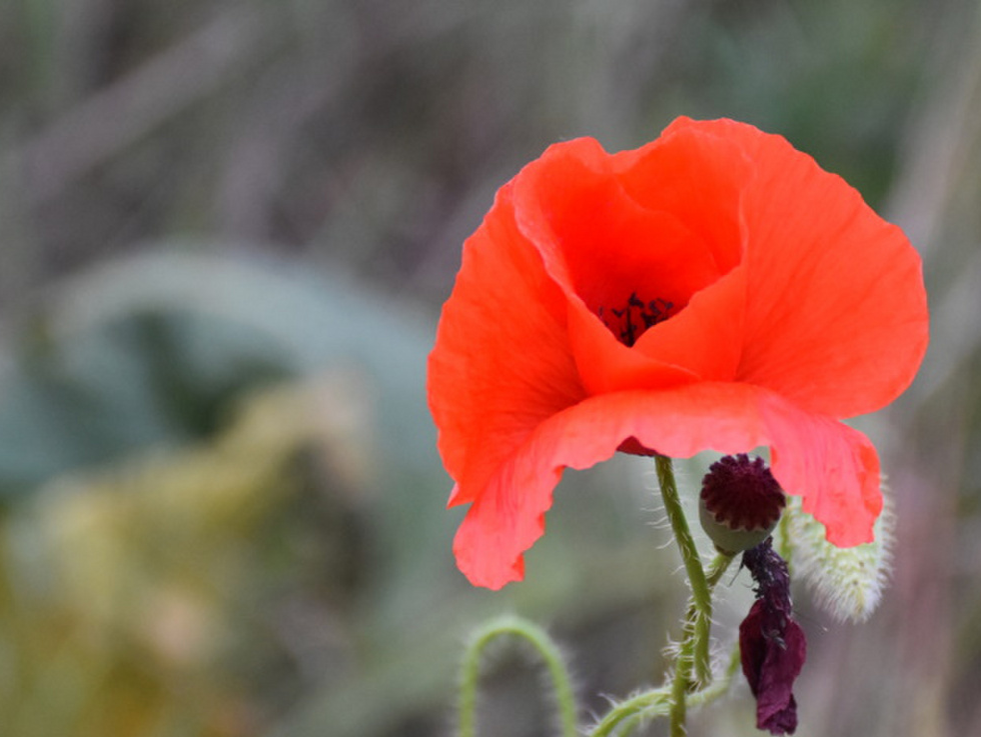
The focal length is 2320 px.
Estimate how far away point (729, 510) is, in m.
0.235
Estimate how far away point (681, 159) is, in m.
0.249
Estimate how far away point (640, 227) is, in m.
0.253
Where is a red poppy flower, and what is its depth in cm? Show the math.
Pixel: (671, 330)
Edges: (427, 392), (916, 263)
Span in the image = sqrt((916 - 427)**2 + (392 - 263)**2) = 506 px
Real span ~ 5.3 cm
Distance from the camera = focal length * real span / span in the image = 2320 * 5.3 / 506 = 24.3 cm
